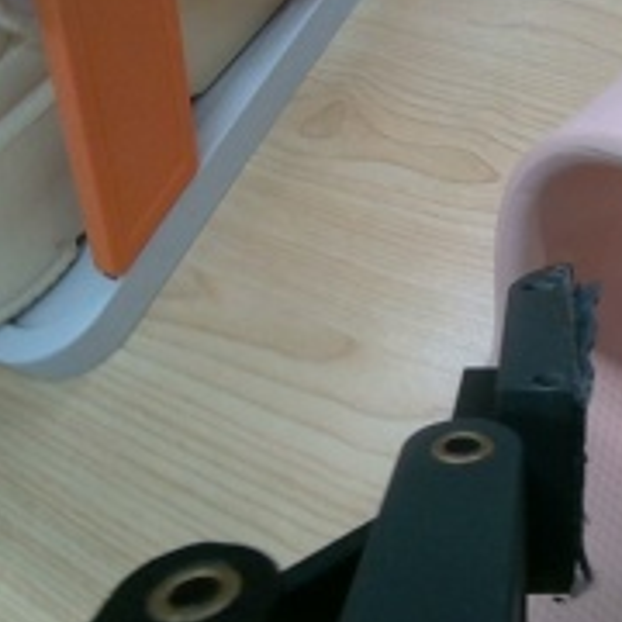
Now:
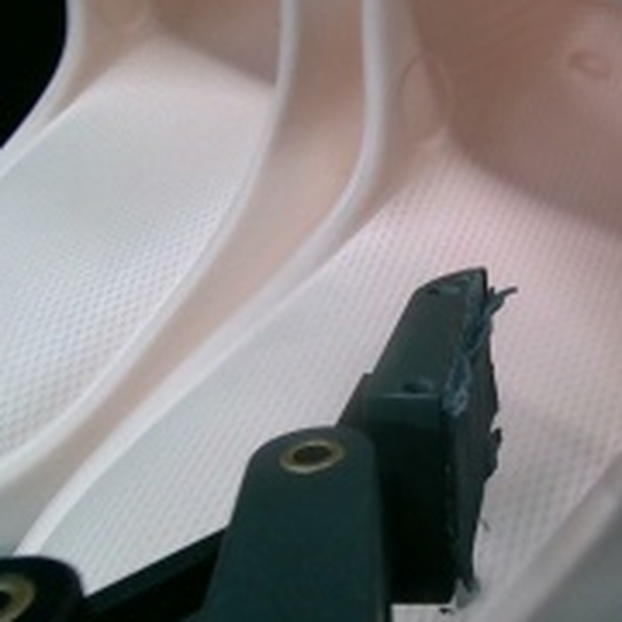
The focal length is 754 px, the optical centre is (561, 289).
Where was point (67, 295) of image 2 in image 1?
out of view
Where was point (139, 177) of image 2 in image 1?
out of view
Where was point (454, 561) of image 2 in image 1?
on the gripper
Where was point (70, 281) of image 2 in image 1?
out of view
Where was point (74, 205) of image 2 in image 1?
out of view
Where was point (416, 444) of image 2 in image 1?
on the gripper
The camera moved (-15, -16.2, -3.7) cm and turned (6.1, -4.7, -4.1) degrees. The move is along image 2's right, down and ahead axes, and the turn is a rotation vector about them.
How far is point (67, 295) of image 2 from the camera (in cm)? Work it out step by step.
Match in image 1: out of view, so can't triangulate
Estimated depth ~ 20.0 cm
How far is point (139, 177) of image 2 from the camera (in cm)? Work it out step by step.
Match in image 1: out of view, so can't triangulate
Estimated depth ~ 21.9 cm
